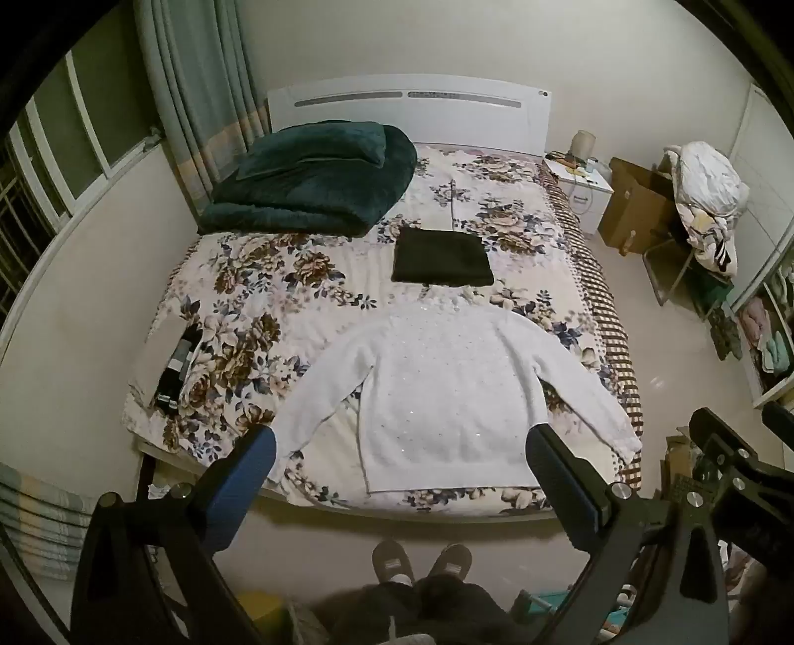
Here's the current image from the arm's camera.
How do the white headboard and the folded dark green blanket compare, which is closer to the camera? folded dark green blanket
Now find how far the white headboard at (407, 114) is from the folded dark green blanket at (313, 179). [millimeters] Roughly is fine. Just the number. 936
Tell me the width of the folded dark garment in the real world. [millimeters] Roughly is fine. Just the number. 309
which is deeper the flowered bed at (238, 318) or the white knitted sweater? flowered bed
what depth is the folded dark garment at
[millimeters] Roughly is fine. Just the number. 935
